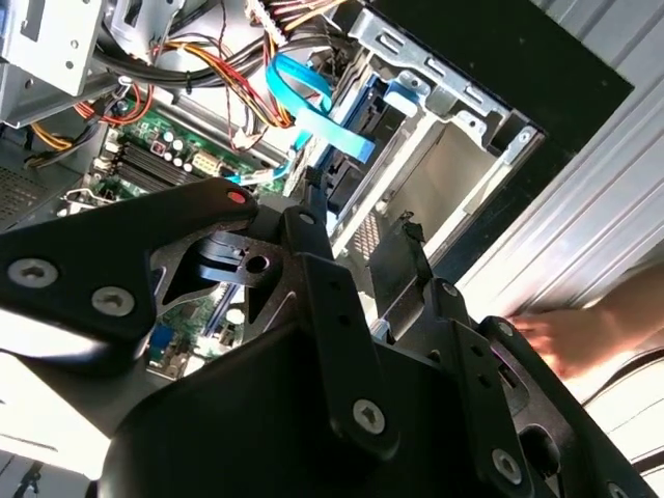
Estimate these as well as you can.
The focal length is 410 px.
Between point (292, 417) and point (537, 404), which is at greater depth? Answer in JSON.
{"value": "point (537, 404)"}

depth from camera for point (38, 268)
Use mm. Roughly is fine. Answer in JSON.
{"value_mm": 64}

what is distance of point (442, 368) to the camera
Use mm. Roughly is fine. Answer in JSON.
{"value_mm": 92}

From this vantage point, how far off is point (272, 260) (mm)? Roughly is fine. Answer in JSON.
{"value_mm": 111}

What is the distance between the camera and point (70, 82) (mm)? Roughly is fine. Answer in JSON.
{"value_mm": 190}

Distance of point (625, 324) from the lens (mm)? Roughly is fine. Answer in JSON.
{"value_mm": 460}

